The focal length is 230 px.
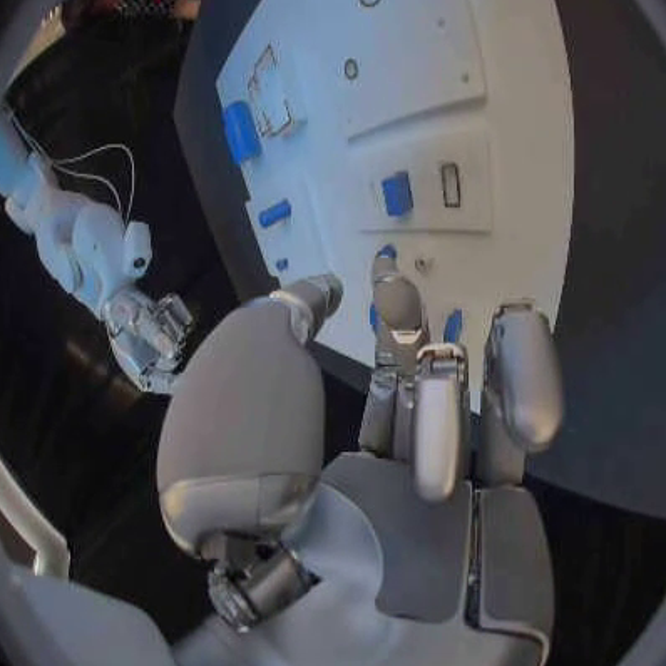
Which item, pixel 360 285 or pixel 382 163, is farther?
pixel 360 285

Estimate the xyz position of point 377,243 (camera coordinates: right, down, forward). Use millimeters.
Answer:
(40, -66, 203)

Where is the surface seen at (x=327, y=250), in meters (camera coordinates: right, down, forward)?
(-0.007, -0.076, 0.257)

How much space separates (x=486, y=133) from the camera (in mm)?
95

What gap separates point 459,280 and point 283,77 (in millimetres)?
210

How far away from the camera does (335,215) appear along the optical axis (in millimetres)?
219

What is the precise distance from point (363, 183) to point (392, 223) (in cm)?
3.7

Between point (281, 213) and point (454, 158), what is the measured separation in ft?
0.635

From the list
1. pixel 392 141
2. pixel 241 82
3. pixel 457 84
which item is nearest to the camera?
pixel 457 84

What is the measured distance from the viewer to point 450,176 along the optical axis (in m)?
0.123

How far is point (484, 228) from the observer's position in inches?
4.85

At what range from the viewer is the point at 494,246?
12.6 cm

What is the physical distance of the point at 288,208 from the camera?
25.5cm

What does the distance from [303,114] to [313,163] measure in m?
0.040

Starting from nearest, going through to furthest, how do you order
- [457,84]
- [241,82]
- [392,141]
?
[457,84], [392,141], [241,82]

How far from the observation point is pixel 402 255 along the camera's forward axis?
18.8cm

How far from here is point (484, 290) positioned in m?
0.147

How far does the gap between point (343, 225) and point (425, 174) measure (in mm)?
99

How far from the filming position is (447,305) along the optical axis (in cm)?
17.8

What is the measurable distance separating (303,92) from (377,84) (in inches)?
3.35

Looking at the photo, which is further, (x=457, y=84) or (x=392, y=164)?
(x=392, y=164)

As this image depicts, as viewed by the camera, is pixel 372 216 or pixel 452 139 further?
pixel 372 216

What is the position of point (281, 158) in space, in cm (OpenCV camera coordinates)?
(-6.1, -16.0, 23.2)
